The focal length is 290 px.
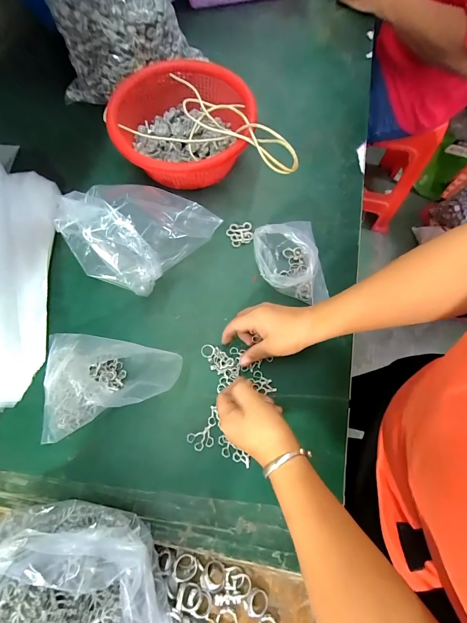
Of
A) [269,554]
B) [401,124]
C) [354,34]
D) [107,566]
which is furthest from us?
[401,124]

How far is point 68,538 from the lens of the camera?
0.879 ft

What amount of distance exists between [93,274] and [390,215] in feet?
4.016

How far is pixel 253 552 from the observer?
1.122 ft

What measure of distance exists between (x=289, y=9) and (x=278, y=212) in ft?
1.658

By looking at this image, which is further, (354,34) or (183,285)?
(354,34)

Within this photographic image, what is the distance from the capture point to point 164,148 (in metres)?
0.490

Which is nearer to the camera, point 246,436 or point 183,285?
point 246,436

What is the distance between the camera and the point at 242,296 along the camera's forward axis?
17.57 inches

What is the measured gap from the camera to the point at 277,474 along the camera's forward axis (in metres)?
0.278

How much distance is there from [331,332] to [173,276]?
0.250 m

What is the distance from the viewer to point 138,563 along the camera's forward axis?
0.264 m

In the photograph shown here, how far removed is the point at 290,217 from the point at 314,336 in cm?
24.1

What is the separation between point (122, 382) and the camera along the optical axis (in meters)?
0.393

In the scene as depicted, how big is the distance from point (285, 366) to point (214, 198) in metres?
0.306

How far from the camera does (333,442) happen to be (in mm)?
381

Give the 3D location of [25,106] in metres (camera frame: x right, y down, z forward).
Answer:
(-0.389, -0.384, 0.539)

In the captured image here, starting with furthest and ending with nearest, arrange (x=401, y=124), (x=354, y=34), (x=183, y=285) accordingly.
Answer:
(x=401, y=124) → (x=354, y=34) → (x=183, y=285)

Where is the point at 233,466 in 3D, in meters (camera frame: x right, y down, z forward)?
(0.000, 0.198, 0.369)

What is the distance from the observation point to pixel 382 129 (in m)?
0.801

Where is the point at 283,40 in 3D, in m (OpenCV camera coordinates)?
(0.113, -0.608, 0.646)

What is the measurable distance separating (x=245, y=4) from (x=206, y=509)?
0.937 metres

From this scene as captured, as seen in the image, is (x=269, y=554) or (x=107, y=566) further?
(x=269, y=554)
